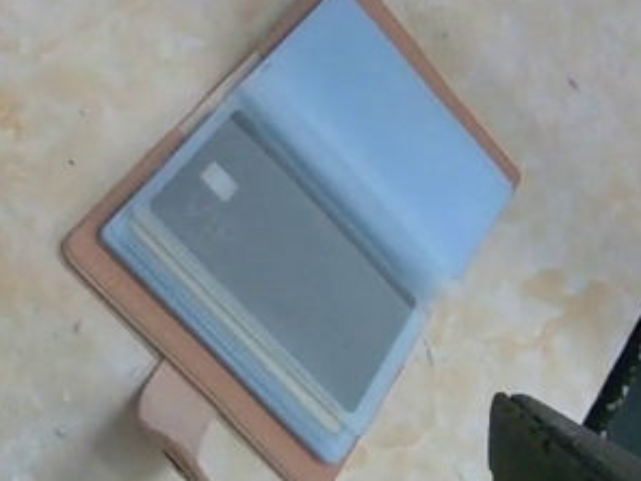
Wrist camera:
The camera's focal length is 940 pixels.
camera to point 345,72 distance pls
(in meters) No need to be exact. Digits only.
0.32
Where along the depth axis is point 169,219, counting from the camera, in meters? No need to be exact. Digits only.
0.26
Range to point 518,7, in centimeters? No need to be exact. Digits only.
42
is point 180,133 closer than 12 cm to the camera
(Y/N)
N.
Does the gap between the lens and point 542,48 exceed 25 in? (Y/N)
N.
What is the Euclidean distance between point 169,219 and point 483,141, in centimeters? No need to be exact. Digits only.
15
